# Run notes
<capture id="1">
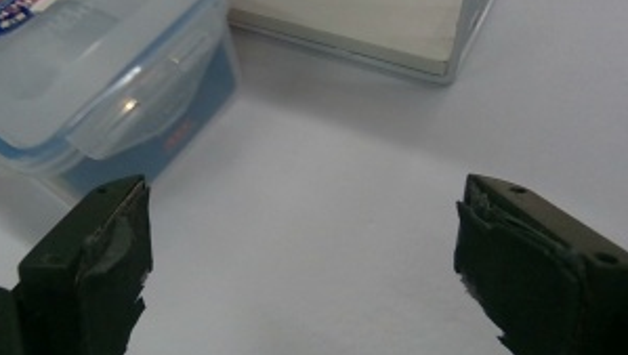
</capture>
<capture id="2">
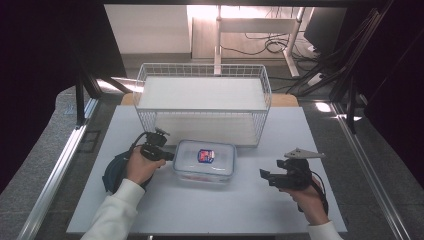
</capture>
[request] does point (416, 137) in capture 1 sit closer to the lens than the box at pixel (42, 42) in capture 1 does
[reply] no
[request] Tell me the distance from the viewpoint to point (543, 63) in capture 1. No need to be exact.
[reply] Approximately 10 in.
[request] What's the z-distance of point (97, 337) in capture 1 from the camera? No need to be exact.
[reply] Looks like 3 in.
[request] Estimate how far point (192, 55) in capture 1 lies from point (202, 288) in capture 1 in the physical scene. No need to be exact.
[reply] Just about 4 in.
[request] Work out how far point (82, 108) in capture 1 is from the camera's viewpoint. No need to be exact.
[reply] It's 6 in away.
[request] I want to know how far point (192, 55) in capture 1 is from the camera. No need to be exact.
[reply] 8 in.
